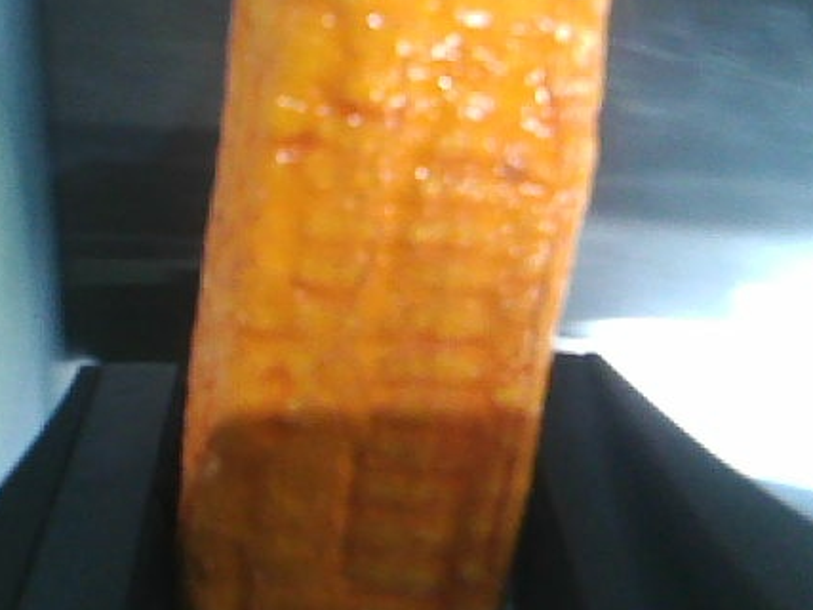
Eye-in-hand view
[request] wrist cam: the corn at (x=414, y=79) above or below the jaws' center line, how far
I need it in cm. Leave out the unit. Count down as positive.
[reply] -5.2
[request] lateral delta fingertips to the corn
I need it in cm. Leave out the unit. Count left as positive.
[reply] -0.5
